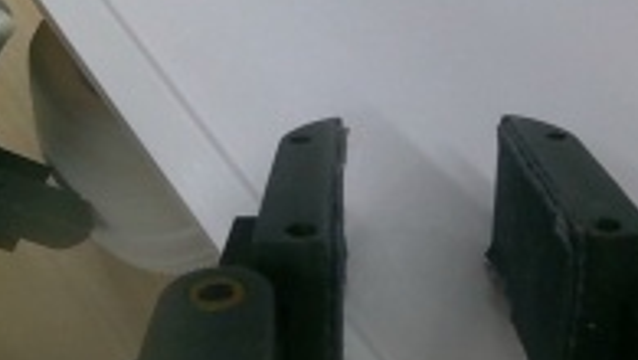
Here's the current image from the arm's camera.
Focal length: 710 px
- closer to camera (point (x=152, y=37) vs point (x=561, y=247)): point (x=561, y=247)
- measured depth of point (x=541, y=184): 3.1 inches
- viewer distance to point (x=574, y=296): 2.8 inches
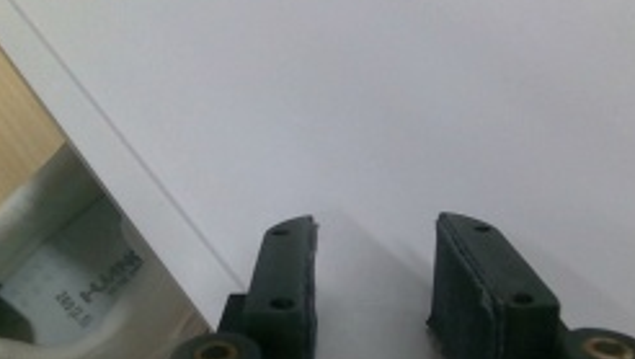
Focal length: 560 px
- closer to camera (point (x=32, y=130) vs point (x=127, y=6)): point (x=127, y=6)
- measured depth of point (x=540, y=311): 2.7 inches
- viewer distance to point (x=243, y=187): 5.1 inches
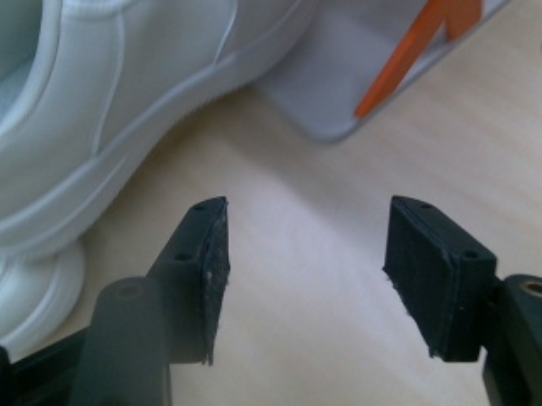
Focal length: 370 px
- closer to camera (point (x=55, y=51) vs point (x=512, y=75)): point (x=55, y=51)
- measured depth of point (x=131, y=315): 2.5 inches
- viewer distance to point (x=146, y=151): 7.9 inches
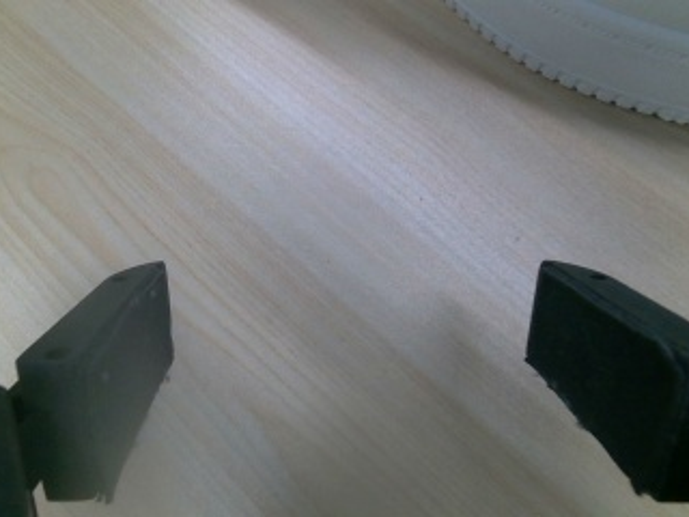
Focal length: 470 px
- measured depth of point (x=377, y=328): 5.2 inches
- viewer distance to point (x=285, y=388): 5.1 inches
